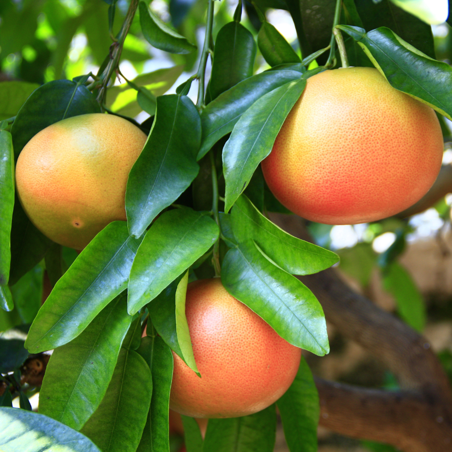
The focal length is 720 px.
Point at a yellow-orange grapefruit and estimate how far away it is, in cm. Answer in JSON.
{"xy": [354, 150], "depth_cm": 46.5}
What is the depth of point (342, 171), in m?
0.469
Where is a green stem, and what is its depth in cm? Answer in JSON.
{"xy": [215, 214], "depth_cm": 50.7}
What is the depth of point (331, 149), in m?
0.466
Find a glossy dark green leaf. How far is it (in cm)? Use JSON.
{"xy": [163, 162], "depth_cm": 48.3}
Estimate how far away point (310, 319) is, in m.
0.448
